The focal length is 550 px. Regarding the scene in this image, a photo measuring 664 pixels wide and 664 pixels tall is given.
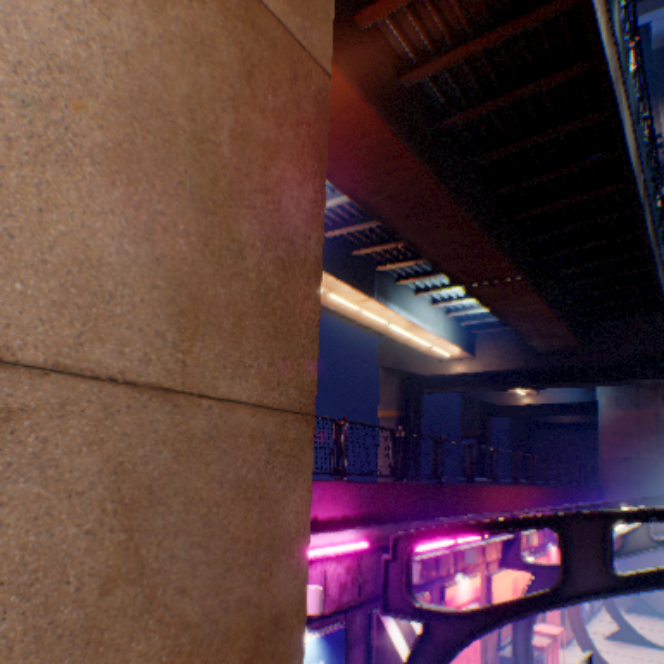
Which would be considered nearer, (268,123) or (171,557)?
(171,557)

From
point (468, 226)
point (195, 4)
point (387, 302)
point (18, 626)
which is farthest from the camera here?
point (387, 302)

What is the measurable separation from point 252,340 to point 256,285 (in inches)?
7.9

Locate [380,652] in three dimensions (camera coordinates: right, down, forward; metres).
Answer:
(0.96, 6.36, 10.17)

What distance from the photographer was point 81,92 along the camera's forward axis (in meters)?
1.51

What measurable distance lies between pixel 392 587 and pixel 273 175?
904 cm

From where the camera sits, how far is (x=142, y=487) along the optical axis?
1485 millimetres

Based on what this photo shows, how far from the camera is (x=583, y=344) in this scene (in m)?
27.6

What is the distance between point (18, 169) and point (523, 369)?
29.9 metres

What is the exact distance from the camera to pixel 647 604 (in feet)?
98.9

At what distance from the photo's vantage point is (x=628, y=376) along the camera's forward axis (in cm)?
2742

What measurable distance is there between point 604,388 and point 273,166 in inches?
1511

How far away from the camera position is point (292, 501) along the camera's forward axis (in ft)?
6.65

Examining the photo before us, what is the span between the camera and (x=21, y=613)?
3.83 ft

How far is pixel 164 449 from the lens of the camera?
5.14ft

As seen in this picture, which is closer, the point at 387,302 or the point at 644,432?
the point at 387,302

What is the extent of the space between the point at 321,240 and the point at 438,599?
1297 centimetres

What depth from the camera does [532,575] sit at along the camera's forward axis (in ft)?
47.8

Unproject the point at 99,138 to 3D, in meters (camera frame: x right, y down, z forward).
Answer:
(-0.62, -0.50, 1.54)

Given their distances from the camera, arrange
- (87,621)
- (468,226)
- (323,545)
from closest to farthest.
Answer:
(87,621) < (323,545) < (468,226)

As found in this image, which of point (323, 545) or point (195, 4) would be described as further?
point (323, 545)

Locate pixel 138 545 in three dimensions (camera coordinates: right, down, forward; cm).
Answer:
(-54, 60, 145)

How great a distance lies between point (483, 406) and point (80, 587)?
46.0 meters
